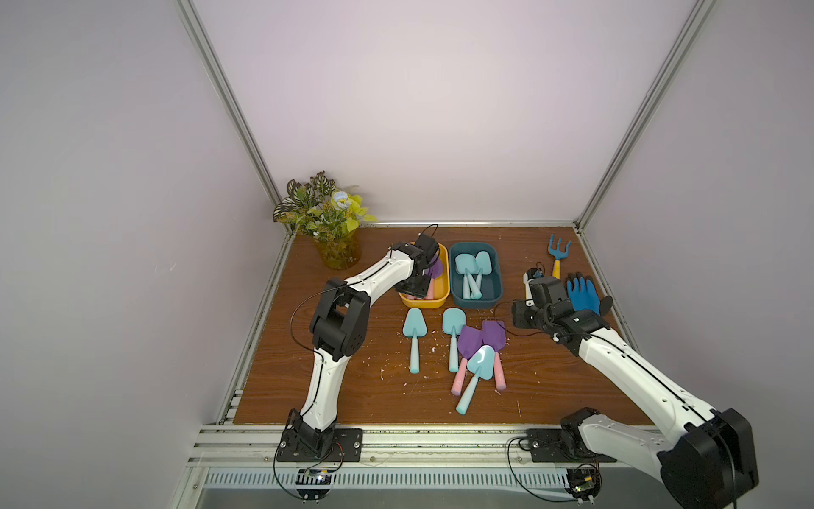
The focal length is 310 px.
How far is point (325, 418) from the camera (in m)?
0.64
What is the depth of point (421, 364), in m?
0.87
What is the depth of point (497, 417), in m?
0.80
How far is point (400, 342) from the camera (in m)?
0.92
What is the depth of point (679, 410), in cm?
42.2
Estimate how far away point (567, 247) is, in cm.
115.0
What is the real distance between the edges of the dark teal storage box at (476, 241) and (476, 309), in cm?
23.9
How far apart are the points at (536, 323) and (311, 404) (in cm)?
50.9
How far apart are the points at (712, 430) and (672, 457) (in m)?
0.08
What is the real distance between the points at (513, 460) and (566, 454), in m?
0.12
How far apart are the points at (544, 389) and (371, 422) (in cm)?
47.2
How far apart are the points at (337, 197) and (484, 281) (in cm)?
55.5
